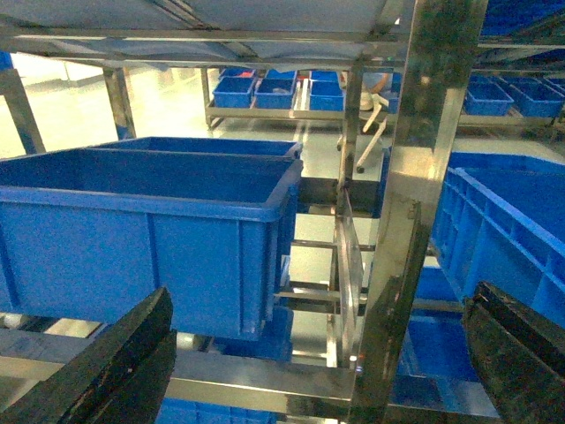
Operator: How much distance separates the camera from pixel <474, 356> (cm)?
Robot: 9.9 centimeters
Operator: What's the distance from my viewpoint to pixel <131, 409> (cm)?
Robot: 7.9 centimeters
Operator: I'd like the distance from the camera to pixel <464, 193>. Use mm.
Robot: 522 millimeters
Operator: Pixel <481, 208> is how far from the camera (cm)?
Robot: 46.1 centimeters
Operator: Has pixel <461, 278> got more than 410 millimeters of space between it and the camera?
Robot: yes
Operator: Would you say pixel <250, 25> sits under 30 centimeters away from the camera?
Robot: no
